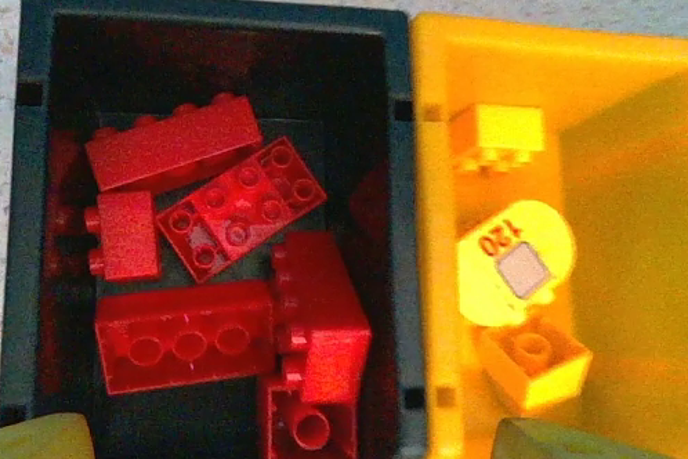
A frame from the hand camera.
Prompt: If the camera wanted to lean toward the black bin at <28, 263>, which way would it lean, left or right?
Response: left

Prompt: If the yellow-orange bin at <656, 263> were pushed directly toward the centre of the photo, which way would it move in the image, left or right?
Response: left

